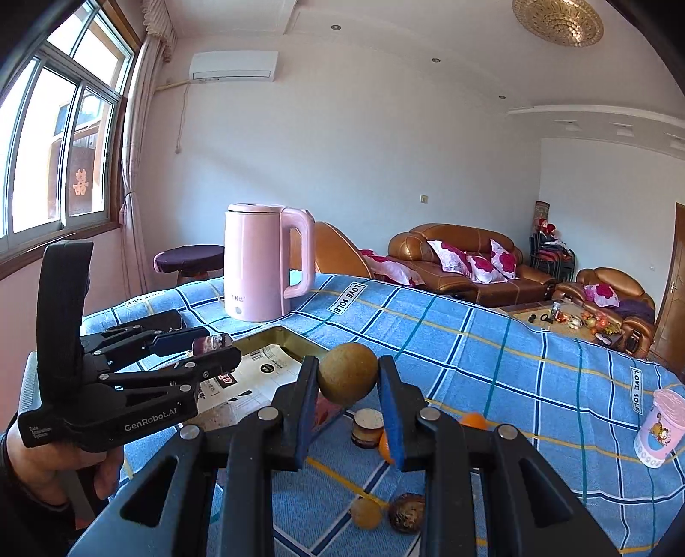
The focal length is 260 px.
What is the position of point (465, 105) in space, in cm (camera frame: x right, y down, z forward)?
(151.2, -238.4, 241.7)

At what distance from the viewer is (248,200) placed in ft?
6.884

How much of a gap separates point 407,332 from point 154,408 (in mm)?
390

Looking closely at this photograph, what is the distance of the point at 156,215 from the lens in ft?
5.950

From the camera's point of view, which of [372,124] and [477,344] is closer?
[477,344]

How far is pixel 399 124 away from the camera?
2288mm

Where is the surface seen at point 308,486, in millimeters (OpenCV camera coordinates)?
(-32, 167, 184)

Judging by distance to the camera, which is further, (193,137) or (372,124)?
(372,124)

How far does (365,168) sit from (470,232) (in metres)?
1.406

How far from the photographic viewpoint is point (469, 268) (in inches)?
89.45

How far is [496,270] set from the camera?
93.64 inches

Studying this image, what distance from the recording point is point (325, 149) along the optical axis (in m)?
2.162

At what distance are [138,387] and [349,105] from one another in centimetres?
273.0

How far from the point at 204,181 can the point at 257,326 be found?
2.077 metres

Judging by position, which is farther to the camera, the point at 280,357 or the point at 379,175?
the point at 379,175

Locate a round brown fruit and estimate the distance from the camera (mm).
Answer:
[348, 379], 104 mm

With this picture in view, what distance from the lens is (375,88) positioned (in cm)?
207.0

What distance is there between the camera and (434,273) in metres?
2.040
